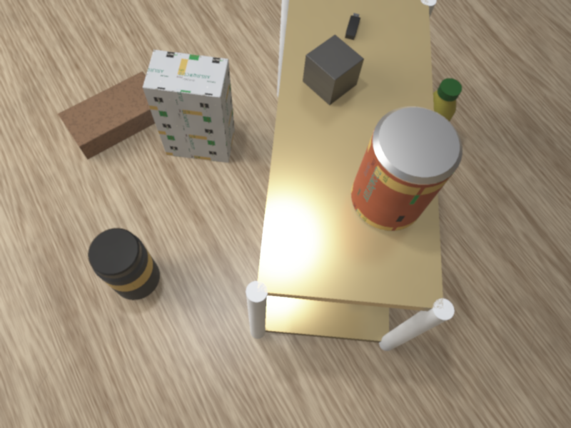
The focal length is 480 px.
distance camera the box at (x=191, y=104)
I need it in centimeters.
61.0
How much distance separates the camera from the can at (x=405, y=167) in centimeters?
37.4
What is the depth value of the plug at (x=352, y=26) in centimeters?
56.6
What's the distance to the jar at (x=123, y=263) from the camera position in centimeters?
54.8
